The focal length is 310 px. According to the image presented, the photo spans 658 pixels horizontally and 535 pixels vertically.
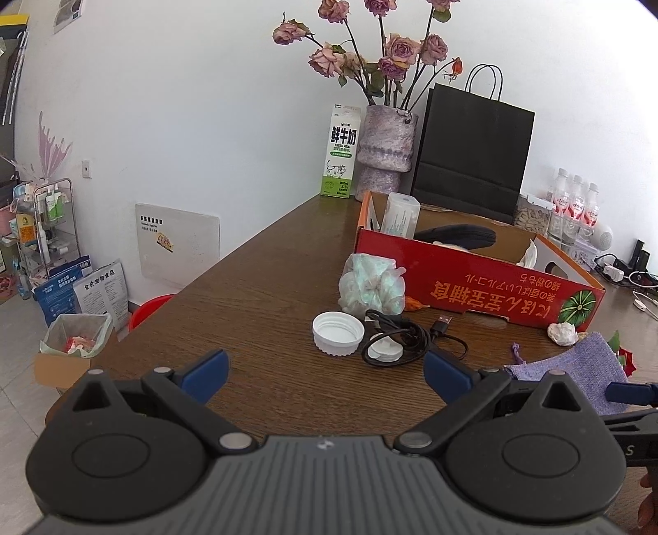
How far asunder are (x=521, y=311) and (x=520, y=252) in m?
0.25

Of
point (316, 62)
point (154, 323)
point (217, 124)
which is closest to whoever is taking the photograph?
point (154, 323)

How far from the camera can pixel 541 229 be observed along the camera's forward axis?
2.065 ft

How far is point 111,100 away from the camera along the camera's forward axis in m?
0.88

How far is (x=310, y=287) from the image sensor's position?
1.085 feet

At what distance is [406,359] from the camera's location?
24.1cm

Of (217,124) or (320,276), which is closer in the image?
(320,276)

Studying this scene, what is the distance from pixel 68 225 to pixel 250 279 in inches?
62.55

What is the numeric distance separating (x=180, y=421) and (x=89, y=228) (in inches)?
63.94

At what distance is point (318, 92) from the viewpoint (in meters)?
0.74

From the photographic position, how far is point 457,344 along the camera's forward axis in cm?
26.8

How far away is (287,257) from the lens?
391 millimetres

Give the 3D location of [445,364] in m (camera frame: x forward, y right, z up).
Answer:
(0.116, 0.048, -0.037)

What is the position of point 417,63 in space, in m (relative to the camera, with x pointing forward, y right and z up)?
(0.522, 0.192, 0.449)

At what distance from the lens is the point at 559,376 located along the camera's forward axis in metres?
0.08

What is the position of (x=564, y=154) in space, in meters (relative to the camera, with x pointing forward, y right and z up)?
(0.617, 0.660, 0.336)

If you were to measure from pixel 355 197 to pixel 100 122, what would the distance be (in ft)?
3.80

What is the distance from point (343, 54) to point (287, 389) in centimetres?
62.9

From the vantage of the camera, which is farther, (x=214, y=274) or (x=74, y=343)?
(x=74, y=343)

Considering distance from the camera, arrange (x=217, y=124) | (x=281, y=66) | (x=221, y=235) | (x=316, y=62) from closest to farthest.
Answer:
1. (x=316, y=62)
2. (x=281, y=66)
3. (x=217, y=124)
4. (x=221, y=235)

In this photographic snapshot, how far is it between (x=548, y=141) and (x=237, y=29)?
965 mm

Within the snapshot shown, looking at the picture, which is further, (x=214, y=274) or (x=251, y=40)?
(x=251, y=40)

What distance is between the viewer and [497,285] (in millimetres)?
292
